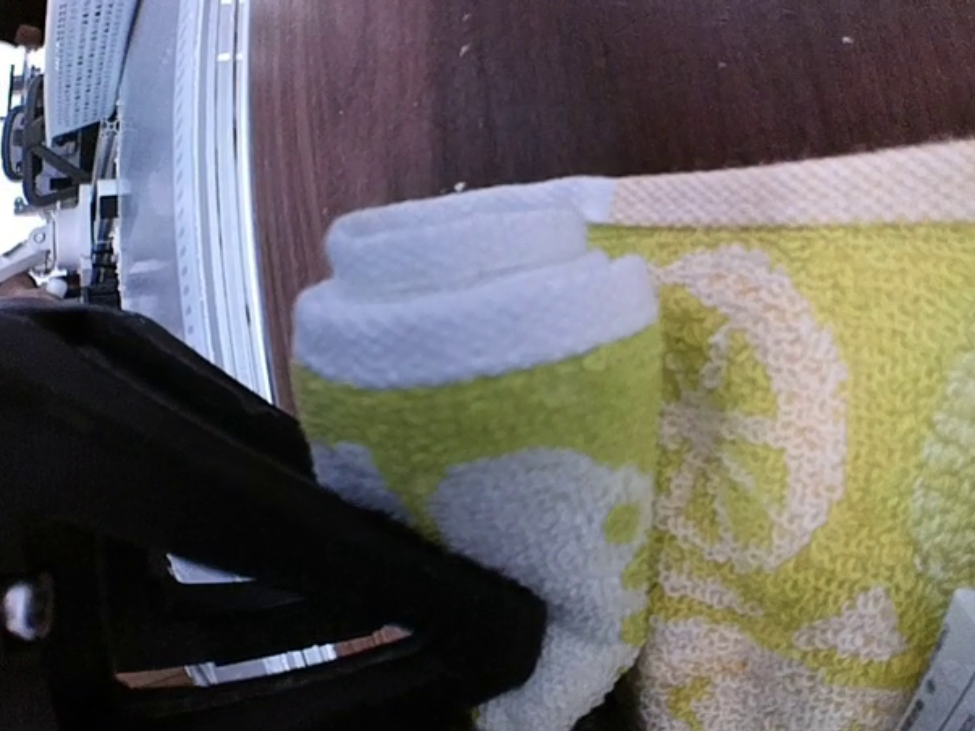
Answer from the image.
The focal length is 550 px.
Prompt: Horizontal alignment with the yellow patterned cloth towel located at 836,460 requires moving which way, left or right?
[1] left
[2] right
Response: 2

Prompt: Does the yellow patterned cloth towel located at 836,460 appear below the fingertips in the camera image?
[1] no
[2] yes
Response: 1

